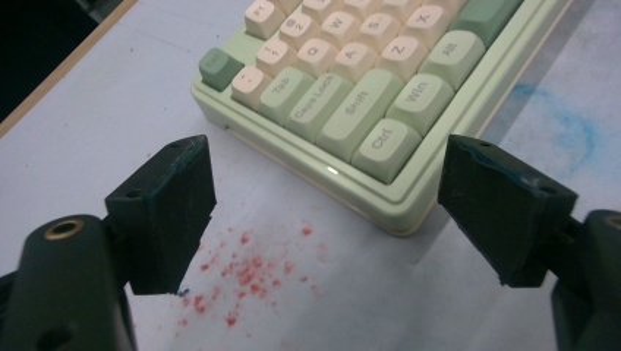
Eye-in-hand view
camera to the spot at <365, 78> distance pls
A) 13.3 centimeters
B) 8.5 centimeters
A) 13.3 centimeters
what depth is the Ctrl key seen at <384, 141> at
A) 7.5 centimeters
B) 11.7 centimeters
B) 11.7 centimeters
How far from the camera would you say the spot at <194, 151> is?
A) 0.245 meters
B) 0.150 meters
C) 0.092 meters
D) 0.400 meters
C) 0.092 meters
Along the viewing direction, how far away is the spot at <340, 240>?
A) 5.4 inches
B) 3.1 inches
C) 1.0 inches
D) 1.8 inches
A) 5.4 inches
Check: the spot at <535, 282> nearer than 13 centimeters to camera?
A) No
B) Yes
B) Yes
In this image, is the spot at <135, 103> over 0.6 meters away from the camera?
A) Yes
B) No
B) No
